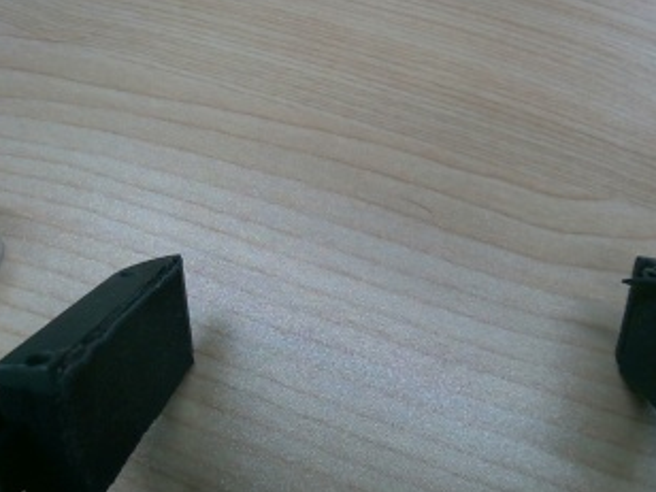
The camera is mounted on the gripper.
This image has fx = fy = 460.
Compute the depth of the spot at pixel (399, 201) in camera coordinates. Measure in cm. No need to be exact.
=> The depth is 11 centimetres.
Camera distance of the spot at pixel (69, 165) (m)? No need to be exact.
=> Roughly 0.13 metres from the viewpoint.
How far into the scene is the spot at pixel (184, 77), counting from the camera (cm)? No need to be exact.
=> The camera is 14 centimetres from the spot at pixel (184, 77).
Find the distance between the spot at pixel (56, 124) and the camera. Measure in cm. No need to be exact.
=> It's roughly 13 centimetres from the lens.
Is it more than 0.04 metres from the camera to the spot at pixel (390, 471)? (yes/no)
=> Yes.
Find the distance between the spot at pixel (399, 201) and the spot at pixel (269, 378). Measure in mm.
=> Roughly 51 millimetres.
